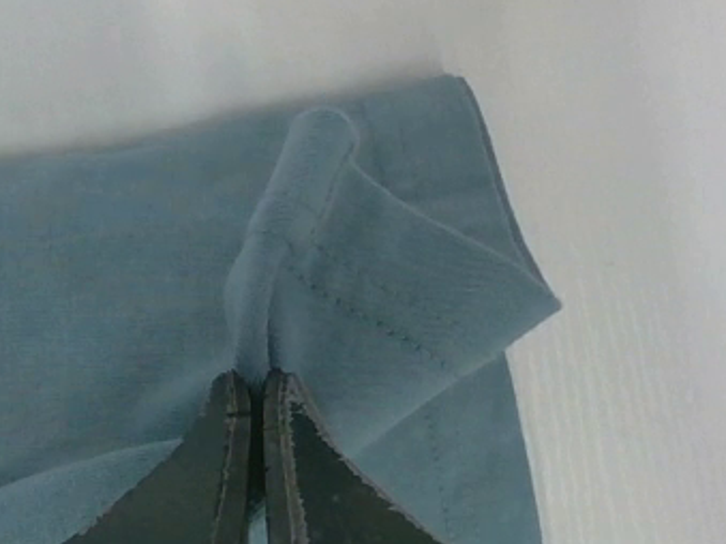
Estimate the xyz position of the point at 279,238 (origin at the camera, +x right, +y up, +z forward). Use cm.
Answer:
(-1.6, 0.6, 17.0)

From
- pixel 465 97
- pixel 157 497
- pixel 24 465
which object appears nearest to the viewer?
pixel 157 497

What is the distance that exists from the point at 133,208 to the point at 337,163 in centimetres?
5.5

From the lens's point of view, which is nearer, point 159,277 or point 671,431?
point 159,277

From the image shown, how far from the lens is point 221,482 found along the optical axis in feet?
0.31

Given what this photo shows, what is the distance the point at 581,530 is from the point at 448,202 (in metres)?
0.09

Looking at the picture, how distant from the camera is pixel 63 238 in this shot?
0.665ft

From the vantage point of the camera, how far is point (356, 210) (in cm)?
17.8

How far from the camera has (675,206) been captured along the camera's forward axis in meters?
0.24

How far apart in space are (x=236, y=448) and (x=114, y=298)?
0.11 m

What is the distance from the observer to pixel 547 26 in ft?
0.76

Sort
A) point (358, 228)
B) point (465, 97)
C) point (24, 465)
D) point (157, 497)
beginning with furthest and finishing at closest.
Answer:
point (465, 97), point (24, 465), point (358, 228), point (157, 497)

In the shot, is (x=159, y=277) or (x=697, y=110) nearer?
(x=159, y=277)

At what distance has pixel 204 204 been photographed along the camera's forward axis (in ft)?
0.69

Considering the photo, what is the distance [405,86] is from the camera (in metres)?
0.22

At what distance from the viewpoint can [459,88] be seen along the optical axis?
0.23 meters

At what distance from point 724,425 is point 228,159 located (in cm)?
14.6

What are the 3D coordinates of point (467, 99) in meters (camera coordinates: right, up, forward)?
(0.025, 0.041, 0.227)

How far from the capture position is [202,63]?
0.21m

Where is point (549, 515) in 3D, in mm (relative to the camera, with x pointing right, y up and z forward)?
(47, -62, 240)

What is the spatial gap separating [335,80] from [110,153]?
0.06m

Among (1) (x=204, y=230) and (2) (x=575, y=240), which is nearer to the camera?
(1) (x=204, y=230)
